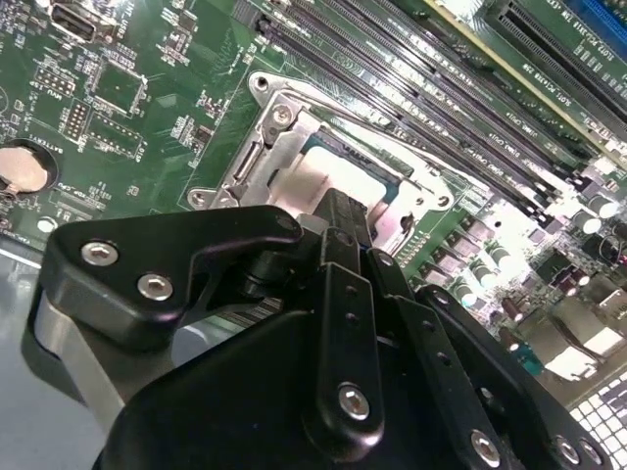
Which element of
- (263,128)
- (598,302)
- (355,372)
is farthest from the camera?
(598,302)

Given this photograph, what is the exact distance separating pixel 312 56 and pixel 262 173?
50 millimetres

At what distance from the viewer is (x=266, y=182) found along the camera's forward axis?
0.537 ft

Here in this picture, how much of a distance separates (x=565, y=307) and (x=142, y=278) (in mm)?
218

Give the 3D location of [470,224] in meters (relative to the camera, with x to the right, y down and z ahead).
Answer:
(0.074, -0.003, 0.181)

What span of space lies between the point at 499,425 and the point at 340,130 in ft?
0.375

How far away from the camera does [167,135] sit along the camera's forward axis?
0.519 ft

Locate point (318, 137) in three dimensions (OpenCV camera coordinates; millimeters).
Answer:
(3, -38, 157)

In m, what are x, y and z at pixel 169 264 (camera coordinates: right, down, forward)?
(-0.029, 0.007, 0.079)

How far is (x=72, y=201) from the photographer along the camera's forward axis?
0.170 m

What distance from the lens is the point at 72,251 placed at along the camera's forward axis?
7.0 centimetres

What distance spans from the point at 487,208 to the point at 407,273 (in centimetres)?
5.0

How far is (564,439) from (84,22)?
178 millimetres

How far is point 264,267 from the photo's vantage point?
110 millimetres

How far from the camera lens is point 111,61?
14.4 centimetres

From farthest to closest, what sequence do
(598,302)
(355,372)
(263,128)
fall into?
(598,302) → (263,128) → (355,372)

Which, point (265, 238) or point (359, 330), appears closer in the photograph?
point (359, 330)

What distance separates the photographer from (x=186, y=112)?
15.4 cm

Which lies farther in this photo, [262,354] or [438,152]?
[438,152]

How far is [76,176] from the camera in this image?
6.49 inches

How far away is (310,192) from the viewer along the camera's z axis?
0.166 metres

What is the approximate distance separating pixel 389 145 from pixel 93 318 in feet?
0.422

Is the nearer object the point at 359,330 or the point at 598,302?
the point at 359,330
